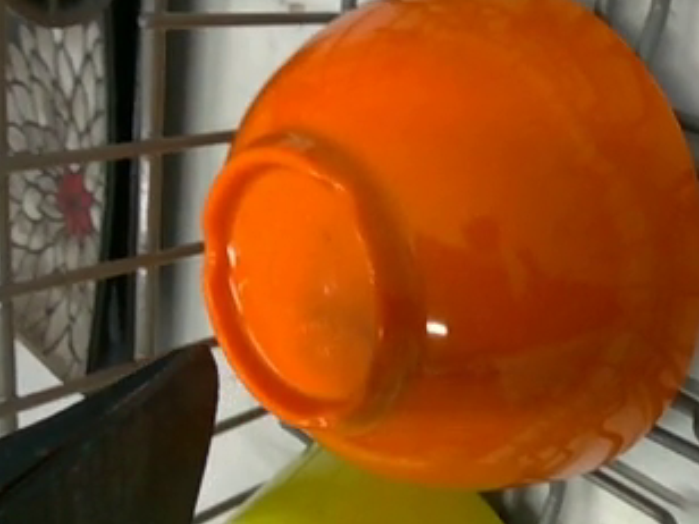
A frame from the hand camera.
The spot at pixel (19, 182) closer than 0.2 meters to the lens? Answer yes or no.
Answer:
no
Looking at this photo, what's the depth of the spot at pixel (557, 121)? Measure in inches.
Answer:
around 6.0 inches
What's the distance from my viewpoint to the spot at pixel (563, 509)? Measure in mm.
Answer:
around 220 millimeters
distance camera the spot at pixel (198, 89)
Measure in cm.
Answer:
around 30.0 centimeters
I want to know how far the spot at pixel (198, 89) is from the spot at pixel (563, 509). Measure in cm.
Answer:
around 17.6 centimeters
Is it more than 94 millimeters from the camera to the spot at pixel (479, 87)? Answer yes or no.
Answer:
yes
